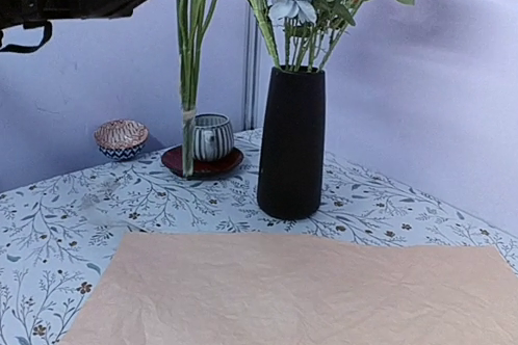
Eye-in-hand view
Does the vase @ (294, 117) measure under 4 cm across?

no

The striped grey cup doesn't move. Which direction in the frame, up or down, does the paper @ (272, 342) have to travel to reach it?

up

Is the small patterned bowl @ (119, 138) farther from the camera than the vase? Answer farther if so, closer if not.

farther

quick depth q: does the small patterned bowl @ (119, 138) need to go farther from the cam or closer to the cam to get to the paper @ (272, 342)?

closer

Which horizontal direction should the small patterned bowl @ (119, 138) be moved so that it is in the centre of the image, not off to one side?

right

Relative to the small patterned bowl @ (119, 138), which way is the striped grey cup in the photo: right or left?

right

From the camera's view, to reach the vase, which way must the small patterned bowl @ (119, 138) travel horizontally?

right

